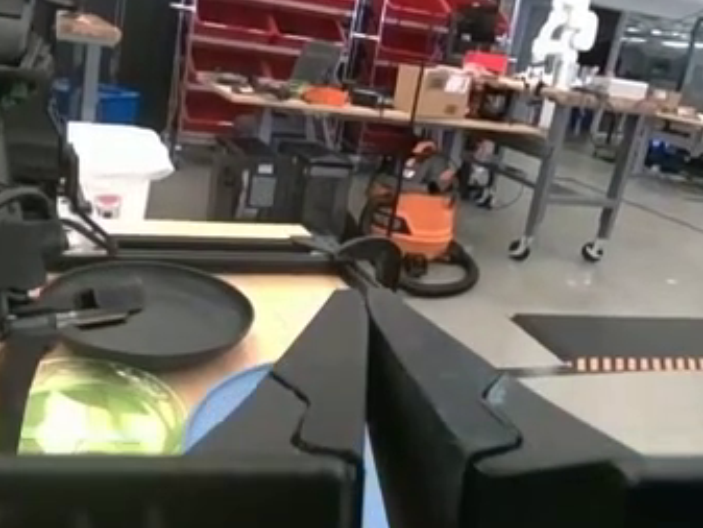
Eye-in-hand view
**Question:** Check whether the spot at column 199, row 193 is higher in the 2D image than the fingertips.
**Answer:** Yes.

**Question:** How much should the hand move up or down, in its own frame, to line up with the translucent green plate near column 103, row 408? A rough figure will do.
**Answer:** Move the gripper 26 cm down.

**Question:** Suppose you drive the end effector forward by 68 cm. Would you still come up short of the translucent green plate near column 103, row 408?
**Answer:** no

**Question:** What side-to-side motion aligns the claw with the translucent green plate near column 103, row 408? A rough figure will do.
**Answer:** Around 15 cm to the left.

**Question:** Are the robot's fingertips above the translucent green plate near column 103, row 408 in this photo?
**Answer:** Yes.

